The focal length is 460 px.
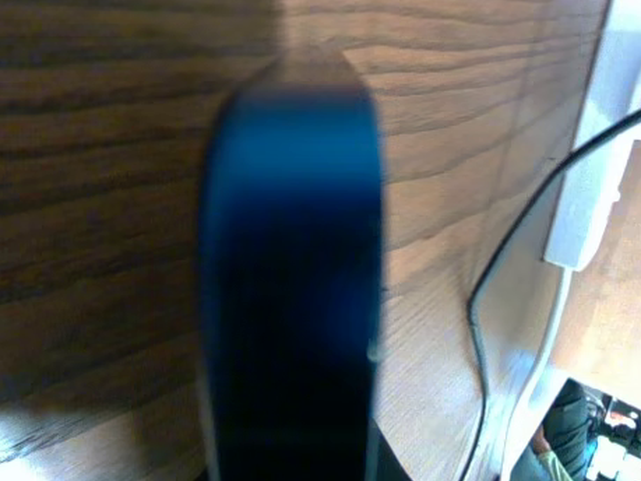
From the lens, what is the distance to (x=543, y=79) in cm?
22.2

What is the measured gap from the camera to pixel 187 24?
77mm

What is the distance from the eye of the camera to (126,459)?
0.10 m

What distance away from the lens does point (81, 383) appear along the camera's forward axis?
0.08m

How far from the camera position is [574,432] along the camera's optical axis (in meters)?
1.80

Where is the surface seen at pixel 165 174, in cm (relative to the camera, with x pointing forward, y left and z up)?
(8.2, 2.8, 1.2)

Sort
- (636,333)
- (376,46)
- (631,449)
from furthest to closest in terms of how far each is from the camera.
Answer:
(631,449) > (636,333) > (376,46)

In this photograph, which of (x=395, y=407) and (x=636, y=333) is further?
(x=636, y=333)

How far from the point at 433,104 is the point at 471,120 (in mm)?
33

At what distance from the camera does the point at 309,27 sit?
98mm

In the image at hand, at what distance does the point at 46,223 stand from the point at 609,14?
30.8cm

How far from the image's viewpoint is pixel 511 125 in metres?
0.21

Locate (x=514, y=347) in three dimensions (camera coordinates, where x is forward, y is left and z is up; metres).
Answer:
(0.355, -0.151, -0.083)

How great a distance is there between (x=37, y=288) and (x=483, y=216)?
0.633ft

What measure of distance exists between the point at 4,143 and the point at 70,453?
59 millimetres

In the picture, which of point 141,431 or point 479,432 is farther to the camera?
point 479,432

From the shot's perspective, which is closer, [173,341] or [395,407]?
[173,341]

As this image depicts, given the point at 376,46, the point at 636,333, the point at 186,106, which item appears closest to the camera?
the point at 186,106

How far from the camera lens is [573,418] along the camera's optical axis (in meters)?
1.80

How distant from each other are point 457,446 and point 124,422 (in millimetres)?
294

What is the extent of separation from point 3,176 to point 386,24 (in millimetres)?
95

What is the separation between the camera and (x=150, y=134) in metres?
0.08

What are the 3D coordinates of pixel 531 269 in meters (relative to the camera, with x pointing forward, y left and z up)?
(0.322, -0.149, -0.020)
